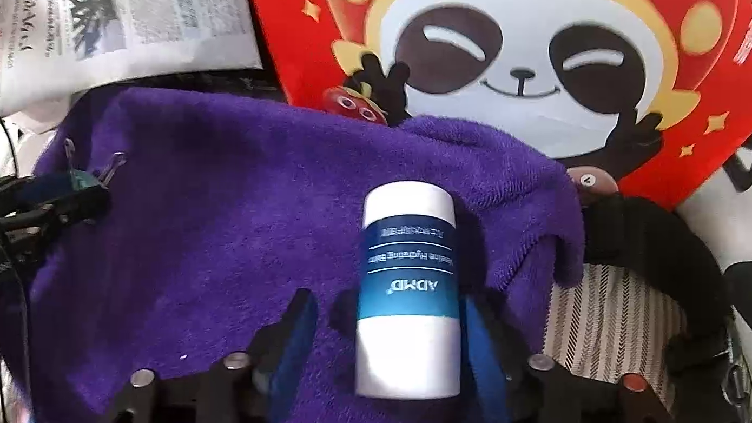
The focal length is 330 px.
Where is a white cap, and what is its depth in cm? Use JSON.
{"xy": [398, 197], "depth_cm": 11.6}
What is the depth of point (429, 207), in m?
0.114
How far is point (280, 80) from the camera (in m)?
0.149
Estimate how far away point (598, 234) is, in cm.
12.8
